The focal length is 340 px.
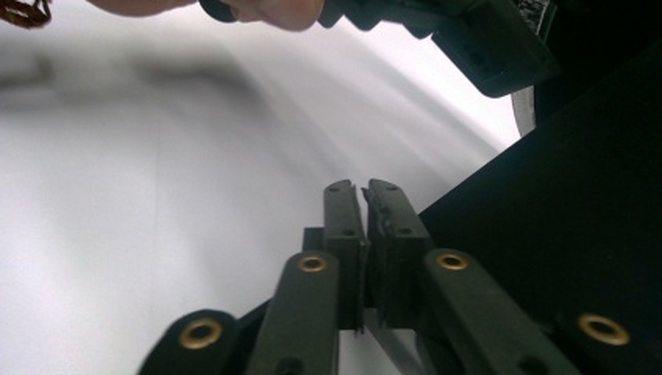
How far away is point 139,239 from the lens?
121mm

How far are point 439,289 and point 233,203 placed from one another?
0.095 metres

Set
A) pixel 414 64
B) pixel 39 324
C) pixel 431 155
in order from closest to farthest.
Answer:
pixel 39 324
pixel 431 155
pixel 414 64

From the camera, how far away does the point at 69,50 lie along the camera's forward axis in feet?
0.591

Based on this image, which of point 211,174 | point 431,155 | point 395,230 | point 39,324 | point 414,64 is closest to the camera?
point 395,230

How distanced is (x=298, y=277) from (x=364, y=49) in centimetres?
19.7

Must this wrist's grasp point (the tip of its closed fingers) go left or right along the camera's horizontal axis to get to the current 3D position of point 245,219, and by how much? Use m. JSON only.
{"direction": "left", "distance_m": 0.042}

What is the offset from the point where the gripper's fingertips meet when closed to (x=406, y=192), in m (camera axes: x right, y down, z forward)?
(0.026, -0.004, 0.041)

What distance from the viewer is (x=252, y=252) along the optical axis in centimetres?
12.4

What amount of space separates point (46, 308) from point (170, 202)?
0.049 m

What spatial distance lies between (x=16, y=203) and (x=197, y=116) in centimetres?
7.6

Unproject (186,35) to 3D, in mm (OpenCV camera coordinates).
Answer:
(-88, -93, 207)

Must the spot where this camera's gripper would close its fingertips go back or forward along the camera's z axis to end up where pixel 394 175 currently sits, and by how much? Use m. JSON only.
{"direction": "forward", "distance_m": 0.046}

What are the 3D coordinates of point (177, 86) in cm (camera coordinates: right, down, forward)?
(-8.0, -5.2, 17.5)

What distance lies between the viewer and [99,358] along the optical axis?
97mm

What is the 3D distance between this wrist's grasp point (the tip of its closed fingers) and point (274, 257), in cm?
3.7

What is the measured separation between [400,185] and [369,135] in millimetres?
34

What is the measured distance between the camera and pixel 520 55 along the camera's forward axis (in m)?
0.118

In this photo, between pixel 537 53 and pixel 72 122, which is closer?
pixel 537 53

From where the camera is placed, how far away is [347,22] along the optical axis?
9.70 inches

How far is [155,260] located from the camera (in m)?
0.117

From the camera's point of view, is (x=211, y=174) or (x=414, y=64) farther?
(x=414, y=64)

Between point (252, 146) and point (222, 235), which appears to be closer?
point (222, 235)

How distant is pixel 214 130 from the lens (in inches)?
6.30

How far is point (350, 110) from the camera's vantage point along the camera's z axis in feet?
0.603

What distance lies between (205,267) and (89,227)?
0.045 meters

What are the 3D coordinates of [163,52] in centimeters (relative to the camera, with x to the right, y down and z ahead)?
(-9.6, -7.7, 19.3)
